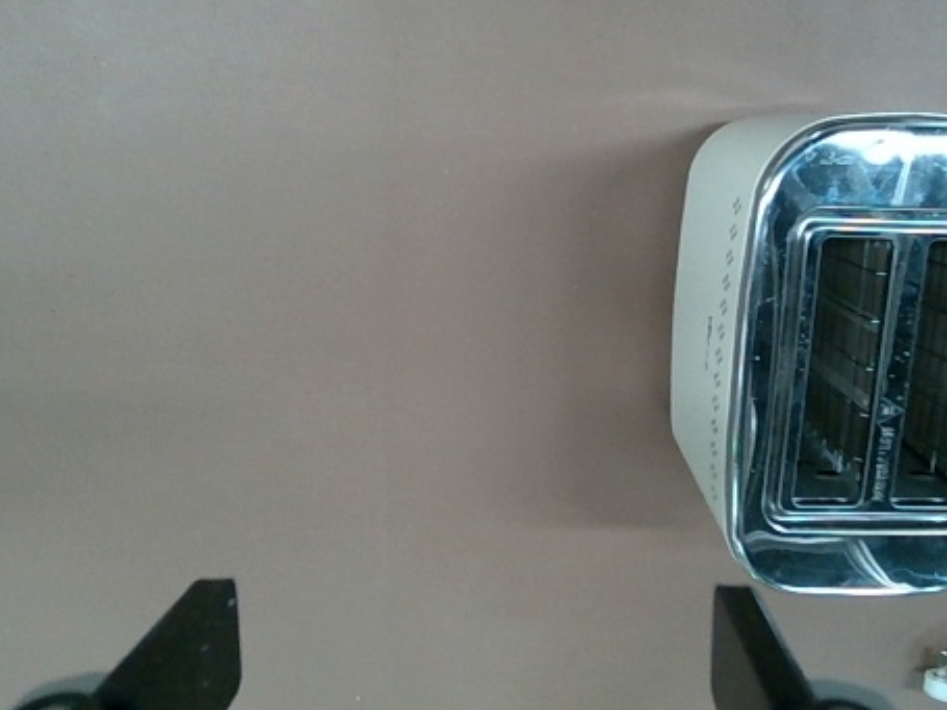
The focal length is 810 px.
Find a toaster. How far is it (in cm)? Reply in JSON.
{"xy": [866, 275], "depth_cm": 39.4}
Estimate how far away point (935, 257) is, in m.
0.429
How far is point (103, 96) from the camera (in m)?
0.523
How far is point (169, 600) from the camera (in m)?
0.609
